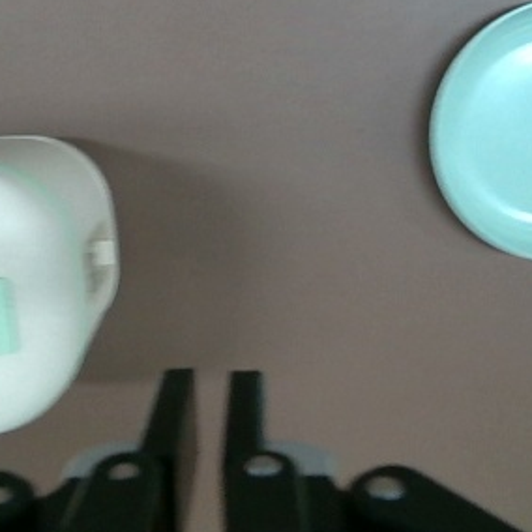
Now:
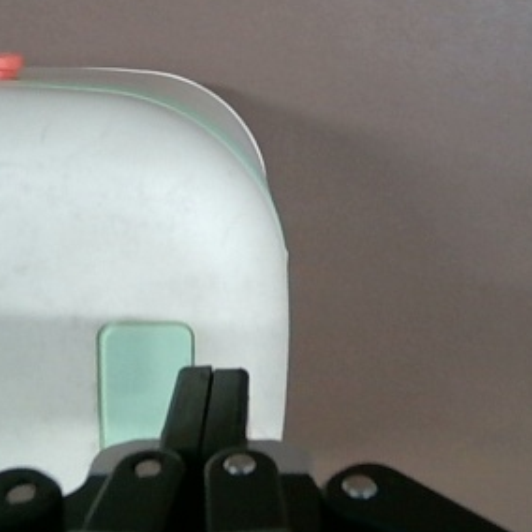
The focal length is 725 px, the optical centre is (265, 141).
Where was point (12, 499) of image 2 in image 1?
on the gripper
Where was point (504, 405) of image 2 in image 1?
[302, 338]
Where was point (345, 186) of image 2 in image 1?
[173, 197]
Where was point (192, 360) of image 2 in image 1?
[9, 296]
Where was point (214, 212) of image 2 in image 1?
[14, 221]
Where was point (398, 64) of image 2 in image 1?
[198, 114]
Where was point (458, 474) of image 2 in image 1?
[276, 388]
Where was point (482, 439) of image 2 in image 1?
[289, 362]
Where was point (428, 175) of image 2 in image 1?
[227, 185]
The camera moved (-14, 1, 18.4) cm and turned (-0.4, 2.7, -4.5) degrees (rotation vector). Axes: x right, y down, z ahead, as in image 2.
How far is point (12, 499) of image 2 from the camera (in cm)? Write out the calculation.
Match in image 1: it moves with the camera, so can't triangulate
Depth ≈ 10.0 cm
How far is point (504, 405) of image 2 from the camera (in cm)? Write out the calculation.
Match in image 1: (302, 338)
Lens distortion: small
Without the rotation = (302, 338) rotated by (0.4, -2.7, 4.5) degrees = (252, 333)
Parallax in x = 252 − 504 = -252 px
Pixels from centre = 252 − 265 = -13 px
Depth = (focal length × move right − pixels from centre × move ahead) / parallax = (725 × (-14) − (-13) × 18.4) / (-252) = (-10150 − (-239.2)) / (-252) = -9910.8 / (-252) = 39.3 cm
